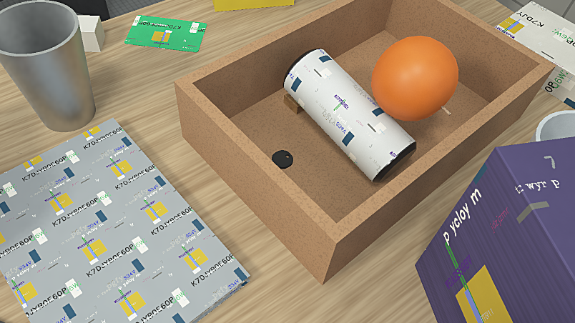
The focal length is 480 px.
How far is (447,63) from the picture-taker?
0.393 m

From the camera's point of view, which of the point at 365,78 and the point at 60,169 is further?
the point at 365,78

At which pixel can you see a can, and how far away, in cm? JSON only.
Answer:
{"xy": [348, 115], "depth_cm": 42.3}

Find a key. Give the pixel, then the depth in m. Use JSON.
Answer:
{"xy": [282, 159], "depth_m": 0.456}

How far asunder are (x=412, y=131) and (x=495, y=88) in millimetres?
107

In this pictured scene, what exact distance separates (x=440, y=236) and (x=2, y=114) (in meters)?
0.426

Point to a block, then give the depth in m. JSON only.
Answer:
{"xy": [91, 33], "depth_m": 0.514}

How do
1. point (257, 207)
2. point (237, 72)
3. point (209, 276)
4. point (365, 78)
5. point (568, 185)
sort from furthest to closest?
point (365, 78)
point (237, 72)
point (257, 207)
point (209, 276)
point (568, 185)

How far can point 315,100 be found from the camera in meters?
0.437

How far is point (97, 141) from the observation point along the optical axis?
446 mm

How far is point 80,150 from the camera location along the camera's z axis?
1.438 feet

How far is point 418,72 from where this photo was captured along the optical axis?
1.270ft

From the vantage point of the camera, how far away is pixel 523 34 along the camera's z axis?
0.551 metres

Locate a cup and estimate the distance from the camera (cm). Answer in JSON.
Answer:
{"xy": [48, 70], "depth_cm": 39.3}

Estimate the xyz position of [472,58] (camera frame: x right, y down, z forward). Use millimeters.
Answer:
(199, -110, 517)

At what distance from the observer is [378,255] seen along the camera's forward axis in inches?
16.13

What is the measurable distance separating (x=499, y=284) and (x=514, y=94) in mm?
211

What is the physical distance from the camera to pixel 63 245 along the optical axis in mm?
381

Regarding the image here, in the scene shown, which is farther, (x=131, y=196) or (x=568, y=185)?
(x=131, y=196)

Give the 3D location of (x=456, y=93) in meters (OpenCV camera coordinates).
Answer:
(0.188, -0.076, 0.534)

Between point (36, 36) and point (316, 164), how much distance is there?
0.285 metres
